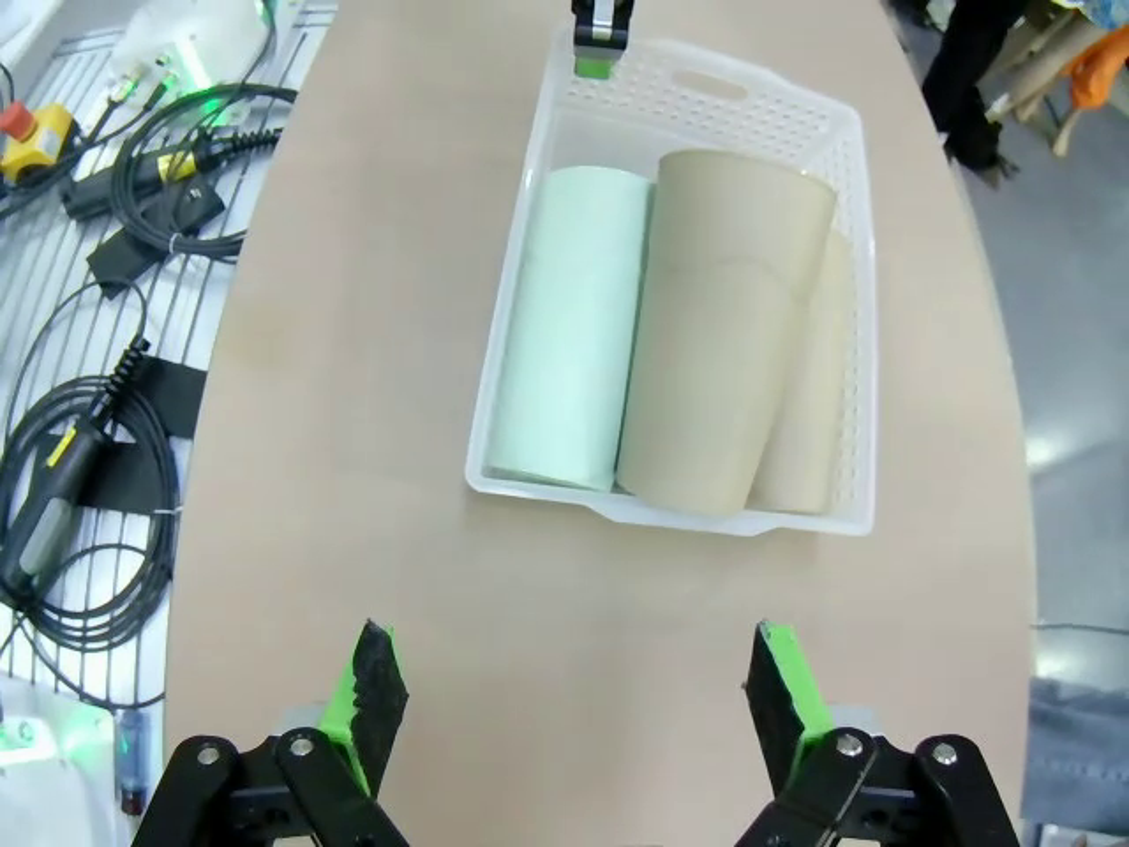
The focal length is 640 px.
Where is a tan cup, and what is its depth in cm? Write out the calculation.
Location: (724, 353)
Opposite edges: (639, 316), (797, 353)
Size in the image = √((797 − 639)² + (353 − 316)²) = 162 px
True size ≈ 7.4 cm
Distance from the camera = focal length × true size / size in the image = 640 × 7.4 / 162 = 29.2 cm
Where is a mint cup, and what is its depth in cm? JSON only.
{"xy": [568, 325], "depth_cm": 30.0}
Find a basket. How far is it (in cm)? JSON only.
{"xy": [847, 337], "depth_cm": 34.4}
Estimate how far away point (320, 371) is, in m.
0.36
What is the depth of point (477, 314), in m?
0.39
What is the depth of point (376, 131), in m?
0.42
